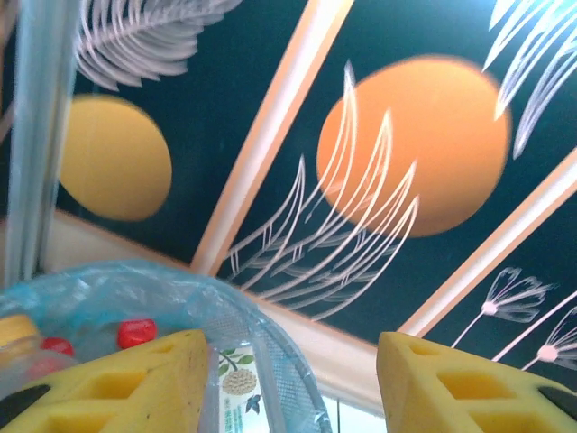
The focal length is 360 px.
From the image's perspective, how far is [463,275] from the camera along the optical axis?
0.518 metres

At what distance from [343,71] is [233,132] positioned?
5.85 inches

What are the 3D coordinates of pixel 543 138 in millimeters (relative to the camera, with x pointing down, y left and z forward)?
(-93, -298, 410)

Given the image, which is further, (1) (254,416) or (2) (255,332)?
(2) (255,332)

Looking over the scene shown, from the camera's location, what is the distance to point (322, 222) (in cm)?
49.6

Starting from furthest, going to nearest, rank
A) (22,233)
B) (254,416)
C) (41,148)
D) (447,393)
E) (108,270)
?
(22,233), (41,148), (108,270), (254,416), (447,393)

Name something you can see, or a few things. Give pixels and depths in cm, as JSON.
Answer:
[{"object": "white-labelled bottle", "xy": [235, 383], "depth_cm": 25.4}]

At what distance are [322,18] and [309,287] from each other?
36.8 cm

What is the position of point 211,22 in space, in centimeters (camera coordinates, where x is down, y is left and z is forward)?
(-21.2, 8.1, 38.2)

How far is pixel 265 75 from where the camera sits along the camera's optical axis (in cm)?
40.5

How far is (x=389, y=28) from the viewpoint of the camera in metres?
0.369

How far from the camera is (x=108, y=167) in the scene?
1.587 feet

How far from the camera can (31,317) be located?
238 mm

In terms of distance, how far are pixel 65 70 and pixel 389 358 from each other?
480mm

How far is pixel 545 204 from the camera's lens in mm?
451

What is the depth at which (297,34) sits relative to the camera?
0.381 meters

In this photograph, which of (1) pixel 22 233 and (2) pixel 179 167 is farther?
(1) pixel 22 233

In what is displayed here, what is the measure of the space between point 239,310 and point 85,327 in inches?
4.92
